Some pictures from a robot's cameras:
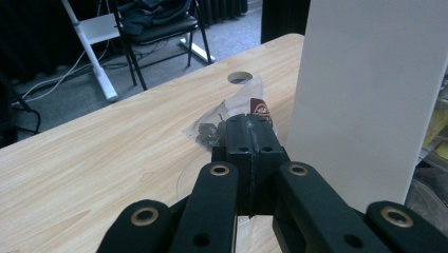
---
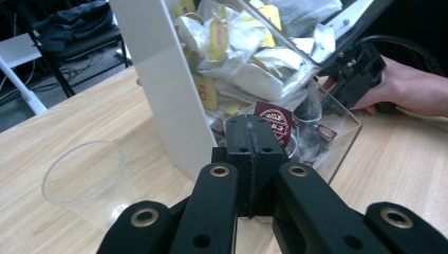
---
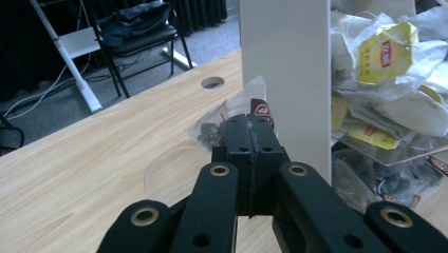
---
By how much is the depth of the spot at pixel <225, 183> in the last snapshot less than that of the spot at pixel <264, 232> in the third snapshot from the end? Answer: 6.7 inches
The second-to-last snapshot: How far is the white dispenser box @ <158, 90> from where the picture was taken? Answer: about 8.2 inches
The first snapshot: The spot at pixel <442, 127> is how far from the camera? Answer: about 5.0 inches
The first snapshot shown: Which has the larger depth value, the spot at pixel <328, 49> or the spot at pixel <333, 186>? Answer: the spot at pixel <333, 186>
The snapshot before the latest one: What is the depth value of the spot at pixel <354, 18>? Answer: about 7.4 inches
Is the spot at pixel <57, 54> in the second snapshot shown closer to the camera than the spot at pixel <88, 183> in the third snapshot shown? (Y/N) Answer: N
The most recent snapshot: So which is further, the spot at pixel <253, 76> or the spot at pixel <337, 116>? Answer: the spot at pixel <253, 76>
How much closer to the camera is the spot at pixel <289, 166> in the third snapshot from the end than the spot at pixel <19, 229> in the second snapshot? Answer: 7.6 inches
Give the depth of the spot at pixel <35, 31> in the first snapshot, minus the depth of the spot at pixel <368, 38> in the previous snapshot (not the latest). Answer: 52.4 inches
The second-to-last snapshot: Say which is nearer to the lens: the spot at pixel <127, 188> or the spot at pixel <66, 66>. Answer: the spot at pixel <127, 188>
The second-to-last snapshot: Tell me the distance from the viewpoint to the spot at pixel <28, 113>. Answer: about 58.4 inches
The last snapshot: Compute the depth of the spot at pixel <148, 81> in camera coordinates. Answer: about 65.8 inches
